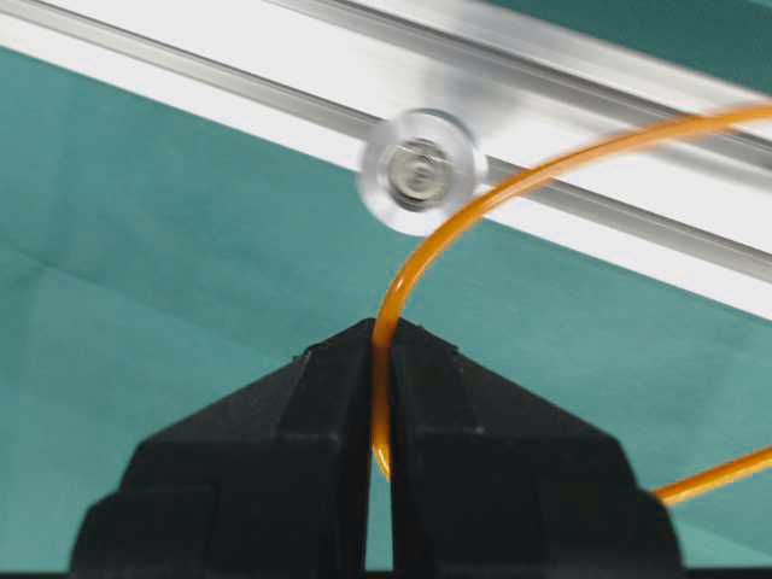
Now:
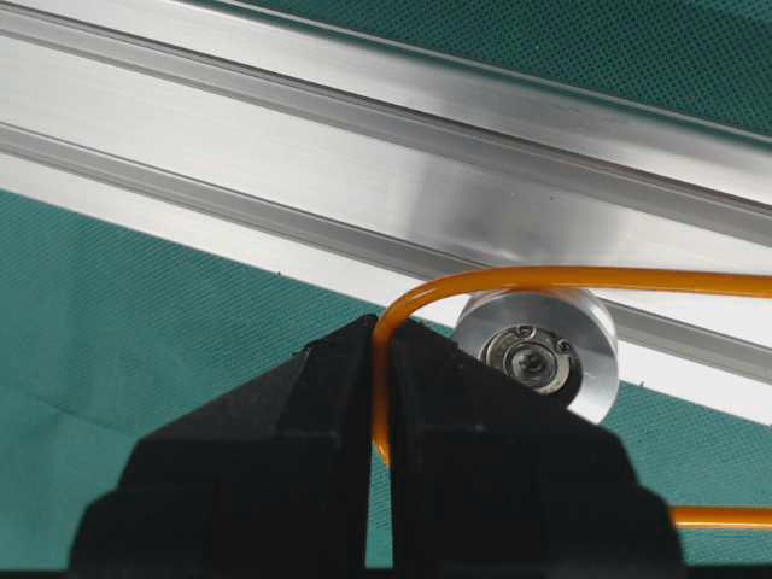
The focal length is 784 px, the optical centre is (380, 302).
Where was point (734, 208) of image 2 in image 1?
[584, 85]
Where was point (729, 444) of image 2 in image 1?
[585, 292]
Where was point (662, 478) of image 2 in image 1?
[534, 322]
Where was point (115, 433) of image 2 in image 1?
[88, 285]
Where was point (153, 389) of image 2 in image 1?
[125, 244]
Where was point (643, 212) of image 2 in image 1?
[518, 84]
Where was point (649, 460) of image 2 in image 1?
[525, 307]
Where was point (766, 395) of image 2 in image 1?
[604, 234]
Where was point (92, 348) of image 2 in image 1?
[74, 206]
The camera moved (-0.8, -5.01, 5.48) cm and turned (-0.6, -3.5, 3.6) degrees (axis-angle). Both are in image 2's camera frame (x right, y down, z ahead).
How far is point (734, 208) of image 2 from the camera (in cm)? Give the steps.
Same point in image 1: (584, 85)
Lens distortion: small
Without the rotation = (584, 85) rotated by (0.6, 3.5, -3.6) degrees = (622, 58)
Parallax in y = 58 - 208 = -150 px
Pixels from centre = 58 - 302 = -244 px
Depth = (focal length * move down - pixels from centre * move ahead) / parallax = (784 * (-5.01) - (-244) * 5.48) / (-150) = (-3927.84 - (-1337.12)) / (-150) = -2590.72 / (-150) = 17.3 cm
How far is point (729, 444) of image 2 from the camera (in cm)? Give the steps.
Same point in image 1: (585, 292)
Lens distortion: small
Without the rotation = (585, 292) rotated by (0.6, 3.5, -3.6) degrees = (636, 269)
Parallax in y = 269 - 444 = -175 px
Pixels from centre = 269 - 302 = -33 px
Depth = (focal length * move down - pixels from centre * move ahead) / parallax = (784 * (-5.01) - (-33) * 5.48) / (-175) = (-3927.84 - (-180.84)) / (-175) = -3747 / (-175) = 21.4 cm
